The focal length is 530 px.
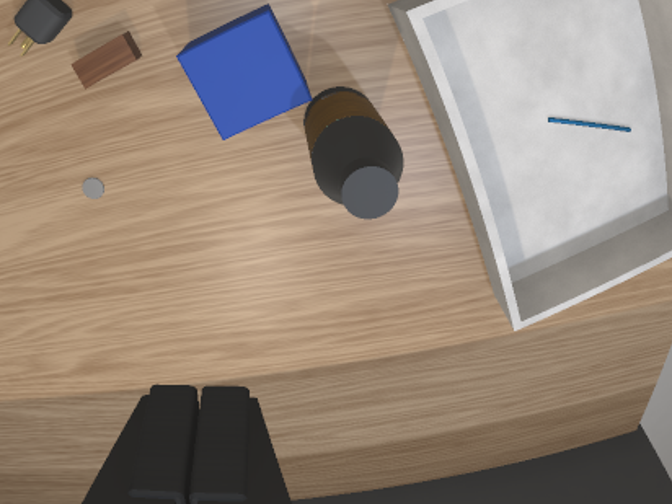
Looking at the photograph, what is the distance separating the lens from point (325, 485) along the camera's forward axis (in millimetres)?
607

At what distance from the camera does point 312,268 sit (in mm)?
438

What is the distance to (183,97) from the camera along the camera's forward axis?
351 millimetres

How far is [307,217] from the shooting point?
0.41 m

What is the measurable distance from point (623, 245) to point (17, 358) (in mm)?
601

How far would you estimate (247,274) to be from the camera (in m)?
0.43

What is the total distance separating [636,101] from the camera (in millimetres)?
384

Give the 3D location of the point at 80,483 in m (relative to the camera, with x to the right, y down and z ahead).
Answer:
(-0.324, 0.300, 0.573)

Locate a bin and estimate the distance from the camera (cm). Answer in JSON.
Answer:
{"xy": [574, 69], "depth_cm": 36.7}

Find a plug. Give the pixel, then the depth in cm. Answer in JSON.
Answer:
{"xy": [41, 18], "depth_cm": 28.1}

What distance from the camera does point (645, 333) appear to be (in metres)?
0.53

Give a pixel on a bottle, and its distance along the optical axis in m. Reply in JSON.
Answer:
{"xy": [353, 152], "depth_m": 0.277}

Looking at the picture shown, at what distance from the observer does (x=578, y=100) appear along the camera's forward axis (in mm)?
380

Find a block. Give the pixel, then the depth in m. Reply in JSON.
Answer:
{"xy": [245, 72], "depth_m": 0.291}

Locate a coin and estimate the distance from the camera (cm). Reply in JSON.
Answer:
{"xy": [93, 188], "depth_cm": 37.5}

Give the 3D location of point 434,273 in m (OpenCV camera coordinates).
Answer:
(0.087, 0.018, 0.455)
